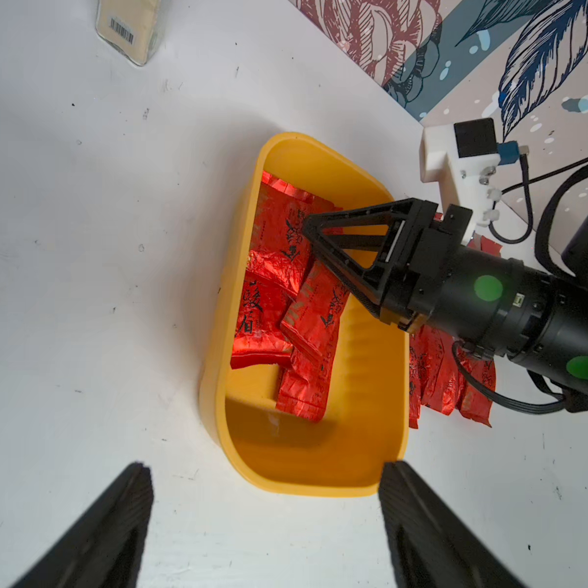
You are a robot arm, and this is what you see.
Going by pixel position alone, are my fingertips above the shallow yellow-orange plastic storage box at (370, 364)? No.
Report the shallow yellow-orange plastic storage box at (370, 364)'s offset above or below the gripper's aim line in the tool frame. Down by 10.2 cm.
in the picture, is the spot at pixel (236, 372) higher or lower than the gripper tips Higher.
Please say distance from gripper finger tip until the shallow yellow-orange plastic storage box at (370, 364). Approximately 21.9 cm.
